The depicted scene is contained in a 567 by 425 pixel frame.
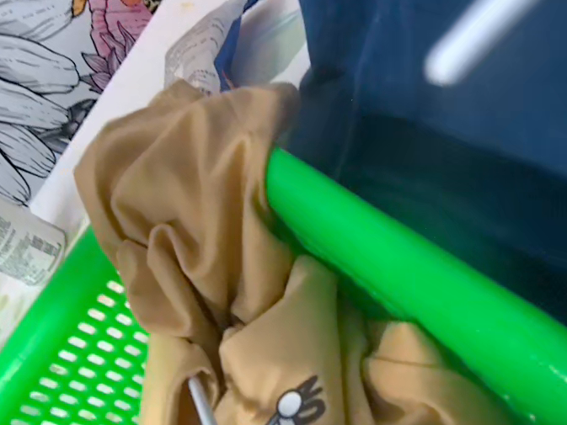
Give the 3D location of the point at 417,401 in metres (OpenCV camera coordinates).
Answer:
(0.034, 0.045, 0.137)

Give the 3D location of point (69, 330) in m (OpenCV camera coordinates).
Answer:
(-0.092, 0.049, 0.249)

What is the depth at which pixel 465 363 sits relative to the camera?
139 millimetres

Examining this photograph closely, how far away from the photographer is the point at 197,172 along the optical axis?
0.713 feet

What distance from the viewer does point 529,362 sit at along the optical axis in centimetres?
11.8

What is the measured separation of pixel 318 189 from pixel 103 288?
12.0 cm

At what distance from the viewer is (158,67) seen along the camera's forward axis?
1.670 ft

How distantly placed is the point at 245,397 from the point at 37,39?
1.738ft

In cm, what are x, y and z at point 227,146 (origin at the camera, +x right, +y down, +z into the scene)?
(-2.0, -2.1, 21.1)

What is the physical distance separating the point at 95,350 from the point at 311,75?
0.16 metres

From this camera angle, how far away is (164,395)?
181 millimetres

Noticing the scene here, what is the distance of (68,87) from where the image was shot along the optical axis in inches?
24.34

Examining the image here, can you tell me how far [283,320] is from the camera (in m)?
0.17

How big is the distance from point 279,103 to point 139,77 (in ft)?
1.11

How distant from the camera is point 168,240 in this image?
21.4 cm

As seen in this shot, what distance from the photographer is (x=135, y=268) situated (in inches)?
8.55
